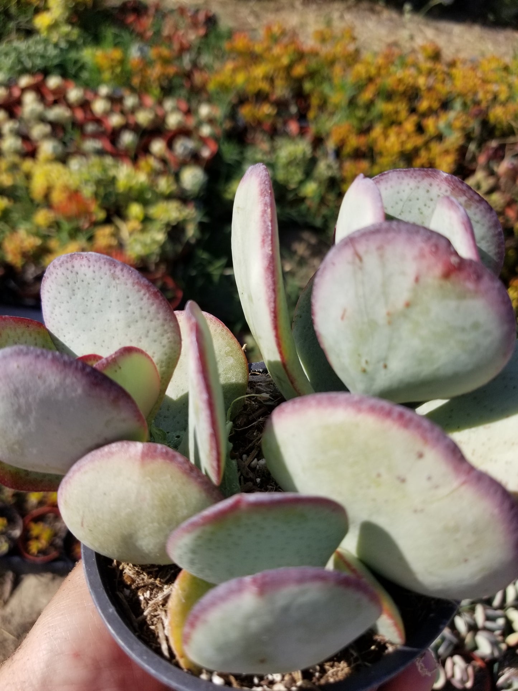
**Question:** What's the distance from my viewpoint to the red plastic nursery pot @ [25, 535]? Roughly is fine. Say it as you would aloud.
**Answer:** Ninety-three centimetres.

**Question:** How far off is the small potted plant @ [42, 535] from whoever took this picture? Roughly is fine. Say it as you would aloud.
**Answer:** Ninety-two centimetres.

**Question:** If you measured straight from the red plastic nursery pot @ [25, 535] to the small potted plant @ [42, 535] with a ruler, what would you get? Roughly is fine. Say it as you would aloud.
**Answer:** Two centimetres.

